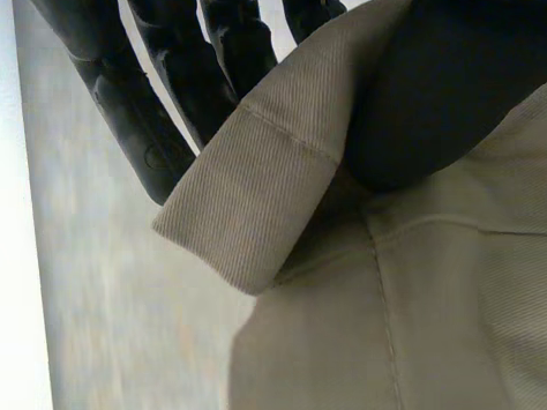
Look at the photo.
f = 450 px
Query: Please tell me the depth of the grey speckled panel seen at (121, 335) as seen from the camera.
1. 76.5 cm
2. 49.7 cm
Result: 1.
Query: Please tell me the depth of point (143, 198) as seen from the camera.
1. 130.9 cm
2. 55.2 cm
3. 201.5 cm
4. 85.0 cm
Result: 4.
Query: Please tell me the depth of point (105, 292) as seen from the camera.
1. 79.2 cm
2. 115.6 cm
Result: 1.
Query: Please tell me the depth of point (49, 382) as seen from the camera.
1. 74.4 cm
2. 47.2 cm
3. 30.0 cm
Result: 1.
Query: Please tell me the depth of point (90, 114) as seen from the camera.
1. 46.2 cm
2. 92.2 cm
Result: 2.
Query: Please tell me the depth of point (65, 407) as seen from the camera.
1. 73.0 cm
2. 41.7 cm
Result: 1.
